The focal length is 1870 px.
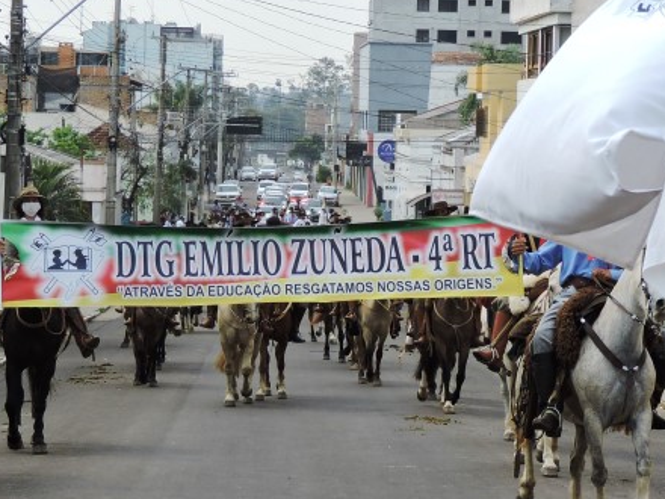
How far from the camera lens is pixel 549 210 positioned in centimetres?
802

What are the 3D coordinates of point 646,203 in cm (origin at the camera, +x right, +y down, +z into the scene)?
(133, -20, 797)

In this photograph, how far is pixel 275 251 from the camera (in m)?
23.1

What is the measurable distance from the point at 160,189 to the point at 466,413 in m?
52.9

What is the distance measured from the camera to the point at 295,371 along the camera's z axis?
32663 mm

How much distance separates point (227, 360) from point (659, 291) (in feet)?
52.4

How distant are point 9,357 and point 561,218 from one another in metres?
12.5

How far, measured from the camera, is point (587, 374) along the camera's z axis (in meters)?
13.8

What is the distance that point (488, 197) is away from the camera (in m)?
8.50

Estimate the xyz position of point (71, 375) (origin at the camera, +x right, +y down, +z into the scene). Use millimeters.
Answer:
(-4287, 2075, 30547)

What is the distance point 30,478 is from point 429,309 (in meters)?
8.68

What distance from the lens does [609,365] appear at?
1375cm

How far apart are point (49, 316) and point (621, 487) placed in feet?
20.7

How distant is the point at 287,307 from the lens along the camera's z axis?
26.8 m

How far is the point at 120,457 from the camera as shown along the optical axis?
732 inches

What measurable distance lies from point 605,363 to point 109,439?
8081 millimetres

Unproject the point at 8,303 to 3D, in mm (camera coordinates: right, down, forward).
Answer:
(-3425, 567, 19615)

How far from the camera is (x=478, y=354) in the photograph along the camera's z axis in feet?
61.0
